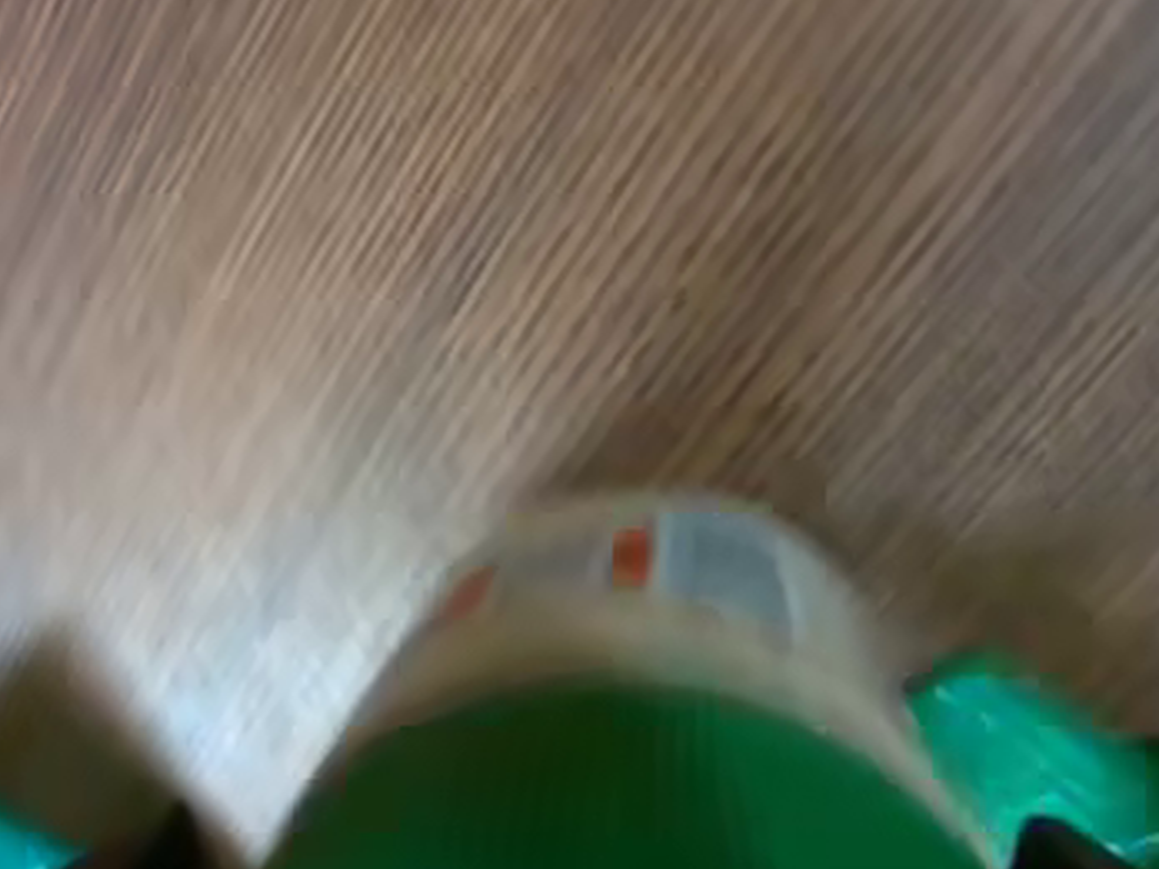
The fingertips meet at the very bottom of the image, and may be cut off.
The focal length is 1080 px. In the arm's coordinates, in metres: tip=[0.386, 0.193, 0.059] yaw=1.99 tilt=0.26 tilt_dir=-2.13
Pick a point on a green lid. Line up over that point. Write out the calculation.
Green lid: pixel (647, 854)
Where the gripper would land: (675, 600)
Gap right in the picture ≈ 0.006 m, after correcting for the viewing angle (in raw pixels, the point is left of the landing spot)
Gap up in the picture ≈ 0.016 m, after correcting for the viewing angle (in raw pixels, the point is below the landing spot)
Picture right, in the arm's axes = (cos(yaw), sin(yaw)) = (cos(1.99), sin(1.99)) = (-0.407, 0.913)
Picture up, in the arm's axes = (-sin(yaw), cos(yaw)) = (-0.913, -0.407)
Move = gap right × picture right + gap up × picture up = 0.006 × (-0.407, 0.913) + 0.016 × (-0.913, -0.407) = (-0.017, -0.001) m
Target = tip + move = (0.386, 0.193) + (-0.017, -0.001) = (0.369, 0.192) m
Distance to move = √((-0.017)² + (-0.001)²) = 0.017 m
Lined up already (within 0.02 m)? 0.017 < 0.02, so yes
